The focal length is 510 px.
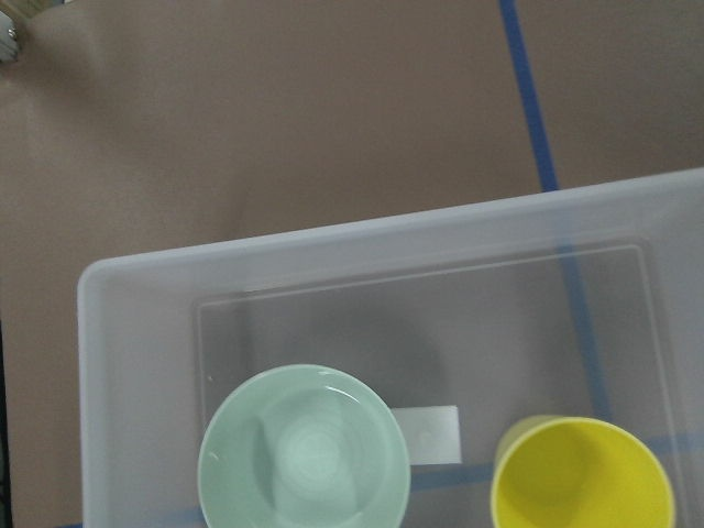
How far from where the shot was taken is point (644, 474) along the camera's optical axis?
0.243m

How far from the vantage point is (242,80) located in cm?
37.4

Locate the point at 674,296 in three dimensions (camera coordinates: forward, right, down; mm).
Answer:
(290, 183, 17)

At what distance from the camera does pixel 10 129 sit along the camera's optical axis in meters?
0.401

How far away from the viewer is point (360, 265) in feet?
1.071

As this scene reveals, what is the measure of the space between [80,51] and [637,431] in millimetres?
476

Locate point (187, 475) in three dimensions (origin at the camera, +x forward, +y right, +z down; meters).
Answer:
(0.326, -0.105, 0.133)

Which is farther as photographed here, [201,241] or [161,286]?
[201,241]

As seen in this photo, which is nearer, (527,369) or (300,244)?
(300,244)

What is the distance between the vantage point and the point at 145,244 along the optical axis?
0.368 metres

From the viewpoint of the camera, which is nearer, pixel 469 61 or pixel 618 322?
pixel 618 322

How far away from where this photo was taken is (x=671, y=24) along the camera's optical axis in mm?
329

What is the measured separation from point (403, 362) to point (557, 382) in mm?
94

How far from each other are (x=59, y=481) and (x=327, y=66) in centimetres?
34.5

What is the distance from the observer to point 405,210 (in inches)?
13.42

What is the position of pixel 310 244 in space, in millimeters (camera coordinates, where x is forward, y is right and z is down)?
(255, -21, -11)

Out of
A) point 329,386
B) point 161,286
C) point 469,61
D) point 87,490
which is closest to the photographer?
point 87,490

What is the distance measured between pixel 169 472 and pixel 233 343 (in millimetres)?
87

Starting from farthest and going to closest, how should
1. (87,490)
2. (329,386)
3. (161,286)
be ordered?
(329,386), (161,286), (87,490)

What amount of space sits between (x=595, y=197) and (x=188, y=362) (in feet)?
0.858

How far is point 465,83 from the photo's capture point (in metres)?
0.346

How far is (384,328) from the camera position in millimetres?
331

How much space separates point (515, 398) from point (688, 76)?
0.760ft
